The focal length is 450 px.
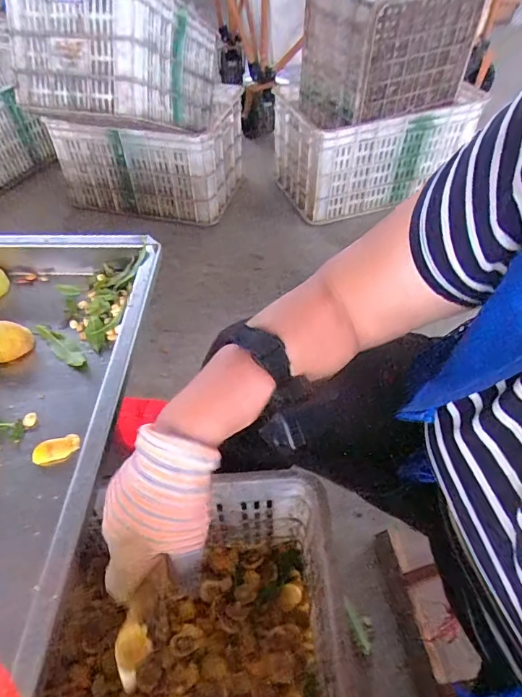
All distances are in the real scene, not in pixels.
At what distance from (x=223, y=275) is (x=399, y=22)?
0.740 metres

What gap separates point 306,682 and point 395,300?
0.528 metres

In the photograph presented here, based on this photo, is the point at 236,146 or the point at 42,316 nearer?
the point at 42,316

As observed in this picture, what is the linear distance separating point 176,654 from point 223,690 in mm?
79

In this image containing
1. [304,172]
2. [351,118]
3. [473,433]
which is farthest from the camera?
[304,172]

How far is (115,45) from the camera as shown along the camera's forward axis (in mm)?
1024

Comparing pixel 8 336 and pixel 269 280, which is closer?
pixel 8 336

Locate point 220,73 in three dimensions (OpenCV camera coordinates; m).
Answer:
(-0.186, -1.212, 2.097)

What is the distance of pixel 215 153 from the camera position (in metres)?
1.352

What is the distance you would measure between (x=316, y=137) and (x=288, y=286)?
42.1cm

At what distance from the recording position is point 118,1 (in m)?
0.986

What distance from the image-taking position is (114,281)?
1.999 ft

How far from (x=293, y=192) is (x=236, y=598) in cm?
125.5

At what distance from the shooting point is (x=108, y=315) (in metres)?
0.576

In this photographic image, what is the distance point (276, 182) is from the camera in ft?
5.199

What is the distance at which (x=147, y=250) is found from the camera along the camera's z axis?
0.605m

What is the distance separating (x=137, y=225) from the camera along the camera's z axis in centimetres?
157.8

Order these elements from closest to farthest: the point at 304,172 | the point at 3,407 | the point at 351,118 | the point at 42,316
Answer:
1. the point at 3,407
2. the point at 42,316
3. the point at 351,118
4. the point at 304,172

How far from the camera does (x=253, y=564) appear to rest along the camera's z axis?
27.21 inches

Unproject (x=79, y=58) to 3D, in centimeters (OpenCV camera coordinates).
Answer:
(-41.4, -65.4, 105.4)

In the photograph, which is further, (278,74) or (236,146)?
(278,74)

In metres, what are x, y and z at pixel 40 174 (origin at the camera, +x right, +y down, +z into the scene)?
(-0.812, -0.631, 1.656)

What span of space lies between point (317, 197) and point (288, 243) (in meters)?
0.170
